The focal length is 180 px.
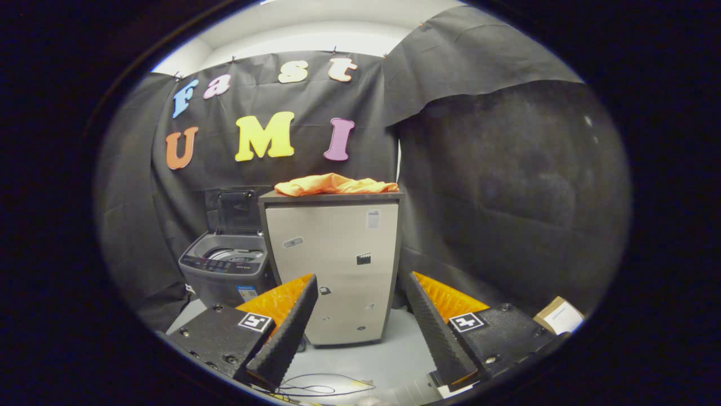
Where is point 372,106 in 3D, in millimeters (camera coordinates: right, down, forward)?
(40, -712, 989)

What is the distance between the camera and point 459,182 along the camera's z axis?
25.02 inches

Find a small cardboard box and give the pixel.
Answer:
[559, 315]

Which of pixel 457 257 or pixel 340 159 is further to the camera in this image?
pixel 340 159

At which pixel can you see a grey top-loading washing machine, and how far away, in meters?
(225, 270), 0.420 meters

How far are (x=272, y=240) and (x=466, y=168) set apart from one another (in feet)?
2.26

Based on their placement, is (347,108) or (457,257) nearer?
(457,257)

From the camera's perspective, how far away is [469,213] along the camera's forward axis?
0.61 m

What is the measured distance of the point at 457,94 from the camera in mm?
437

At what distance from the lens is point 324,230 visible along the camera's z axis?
1.480 feet

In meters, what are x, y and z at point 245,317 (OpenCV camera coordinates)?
(-0.066, 0.070, 0.062)

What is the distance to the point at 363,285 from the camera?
1.703ft

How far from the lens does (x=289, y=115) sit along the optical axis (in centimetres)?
87.4

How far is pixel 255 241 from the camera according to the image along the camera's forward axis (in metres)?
0.67

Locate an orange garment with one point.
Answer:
(336, 184)

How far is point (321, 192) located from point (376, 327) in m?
0.67

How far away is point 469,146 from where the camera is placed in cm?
55.1

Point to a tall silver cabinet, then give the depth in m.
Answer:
[332,270], 0.480 m

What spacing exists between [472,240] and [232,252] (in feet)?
3.31

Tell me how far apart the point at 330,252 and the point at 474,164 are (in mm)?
579

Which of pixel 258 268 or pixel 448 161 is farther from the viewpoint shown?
pixel 448 161
